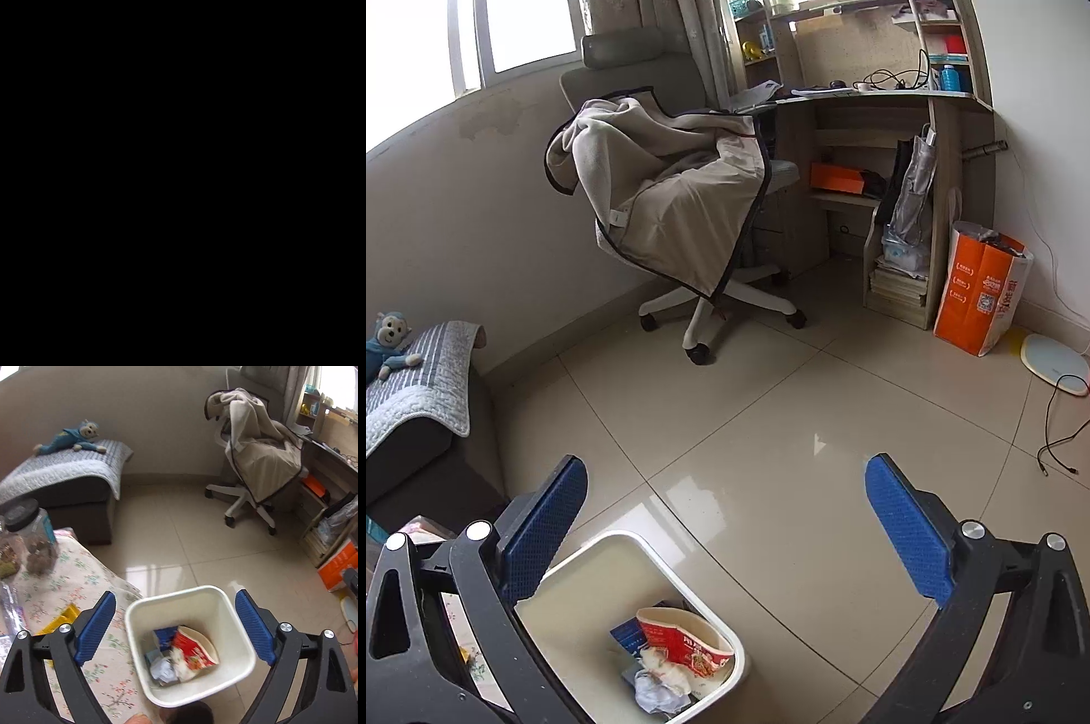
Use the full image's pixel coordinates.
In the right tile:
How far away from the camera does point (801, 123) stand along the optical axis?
3.472 feet

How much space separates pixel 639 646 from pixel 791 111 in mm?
1540

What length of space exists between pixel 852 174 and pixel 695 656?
4.552 ft

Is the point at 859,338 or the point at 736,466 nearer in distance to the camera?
the point at 736,466

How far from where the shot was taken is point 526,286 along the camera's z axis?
105.4 cm

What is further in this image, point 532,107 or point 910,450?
point 532,107

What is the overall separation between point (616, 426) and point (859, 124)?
1317 millimetres

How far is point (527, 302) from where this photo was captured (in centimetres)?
107.8

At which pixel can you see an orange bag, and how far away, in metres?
(976, 290), 0.722 metres

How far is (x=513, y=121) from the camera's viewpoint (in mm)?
764

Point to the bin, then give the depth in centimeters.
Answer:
(584, 618), 33.2 centimeters

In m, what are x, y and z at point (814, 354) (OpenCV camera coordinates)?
(0.243, -0.021, 0.954)

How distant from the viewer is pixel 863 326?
40.19 inches

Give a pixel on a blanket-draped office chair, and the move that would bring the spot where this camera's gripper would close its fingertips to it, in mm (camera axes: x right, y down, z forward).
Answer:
(684, 223), offset (-96, -338, 572)

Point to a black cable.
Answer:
(1062, 430)

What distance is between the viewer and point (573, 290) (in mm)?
1179

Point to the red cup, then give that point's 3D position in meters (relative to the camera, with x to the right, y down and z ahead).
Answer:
(686, 644), at (-0.055, 0.377, 0.343)

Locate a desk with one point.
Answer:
(884, 101)

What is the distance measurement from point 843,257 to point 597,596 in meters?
1.525

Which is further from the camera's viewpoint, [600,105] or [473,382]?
[473,382]

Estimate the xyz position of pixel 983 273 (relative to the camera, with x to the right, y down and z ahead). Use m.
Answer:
(0.655, -0.231, 0.682)

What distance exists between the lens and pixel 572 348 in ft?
4.051

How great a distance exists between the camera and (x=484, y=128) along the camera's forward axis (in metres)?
0.710
